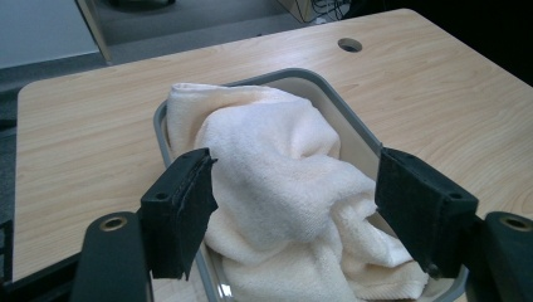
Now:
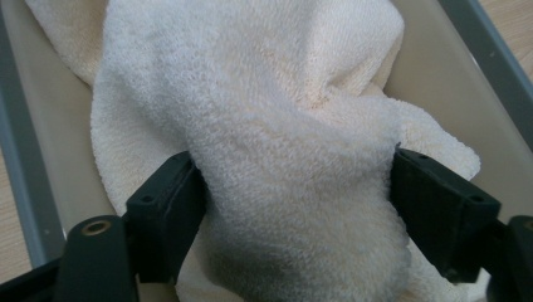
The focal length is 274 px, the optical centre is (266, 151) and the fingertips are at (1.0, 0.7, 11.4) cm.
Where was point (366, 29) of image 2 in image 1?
[318, 135]
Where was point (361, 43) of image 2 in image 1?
[316, 140]
